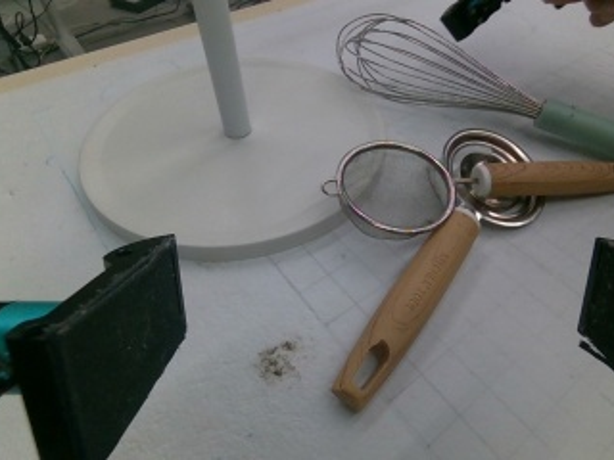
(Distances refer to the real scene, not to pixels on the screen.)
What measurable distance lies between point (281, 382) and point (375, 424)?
0.046m

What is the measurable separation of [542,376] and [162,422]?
0.563 feet

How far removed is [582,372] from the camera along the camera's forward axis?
18.5cm

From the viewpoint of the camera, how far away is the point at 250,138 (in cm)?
29.0

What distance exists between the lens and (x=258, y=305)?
0.217 m

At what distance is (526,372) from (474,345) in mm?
25

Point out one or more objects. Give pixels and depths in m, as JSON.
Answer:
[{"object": "strainer", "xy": [396, 190], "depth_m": 0.267}]

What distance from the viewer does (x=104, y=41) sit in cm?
178.7

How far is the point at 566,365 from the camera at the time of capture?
0.187 metres

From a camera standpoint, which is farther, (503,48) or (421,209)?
(503,48)

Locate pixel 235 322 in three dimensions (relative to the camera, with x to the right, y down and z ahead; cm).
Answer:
(-3.5, 4.7, 21.2)

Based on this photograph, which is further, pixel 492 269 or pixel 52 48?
pixel 52 48

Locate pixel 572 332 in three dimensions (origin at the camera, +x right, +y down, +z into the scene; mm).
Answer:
(133, 52, 198)

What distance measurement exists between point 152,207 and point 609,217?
11.01 inches

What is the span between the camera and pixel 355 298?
217 millimetres

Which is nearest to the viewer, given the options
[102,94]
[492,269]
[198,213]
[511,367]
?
[511,367]

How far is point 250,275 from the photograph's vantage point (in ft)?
0.754

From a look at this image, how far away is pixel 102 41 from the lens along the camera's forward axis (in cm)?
178.7
